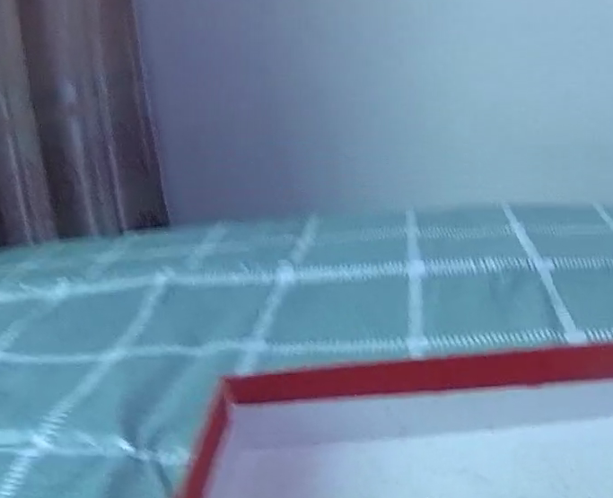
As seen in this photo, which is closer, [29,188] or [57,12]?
[29,188]

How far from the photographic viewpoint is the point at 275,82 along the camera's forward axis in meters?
1.220

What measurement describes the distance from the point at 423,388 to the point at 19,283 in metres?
0.404

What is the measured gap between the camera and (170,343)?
394 mm

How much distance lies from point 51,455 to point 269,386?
0.366 feet

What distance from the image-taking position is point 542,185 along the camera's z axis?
3.572 feet

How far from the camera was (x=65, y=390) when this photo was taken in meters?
0.348

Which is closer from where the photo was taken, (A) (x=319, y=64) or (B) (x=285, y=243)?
(B) (x=285, y=243)

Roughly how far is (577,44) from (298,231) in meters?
0.676

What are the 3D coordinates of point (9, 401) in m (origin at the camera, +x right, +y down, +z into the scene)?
(-0.169, 0.080, 0.344)

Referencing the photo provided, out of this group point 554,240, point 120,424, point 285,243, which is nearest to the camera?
point 120,424

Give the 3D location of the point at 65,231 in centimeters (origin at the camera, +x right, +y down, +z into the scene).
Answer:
(-45.0, -4.2, 119.6)

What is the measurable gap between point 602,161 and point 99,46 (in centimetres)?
95.0

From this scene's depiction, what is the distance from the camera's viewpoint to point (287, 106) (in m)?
1.225

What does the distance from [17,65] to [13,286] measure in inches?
23.33

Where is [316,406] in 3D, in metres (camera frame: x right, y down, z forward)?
(0.004, 0.065, 0.272)

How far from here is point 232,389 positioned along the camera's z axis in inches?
10.74

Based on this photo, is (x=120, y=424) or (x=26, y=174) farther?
(x=26, y=174)

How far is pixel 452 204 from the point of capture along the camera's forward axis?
116.1cm

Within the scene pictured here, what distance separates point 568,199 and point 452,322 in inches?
31.11

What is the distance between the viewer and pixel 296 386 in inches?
10.72

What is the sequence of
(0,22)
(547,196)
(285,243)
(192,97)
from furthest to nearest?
1. (192,97)
2. (547,196)
3. (0,22)
4. (285,243)

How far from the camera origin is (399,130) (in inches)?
45.68
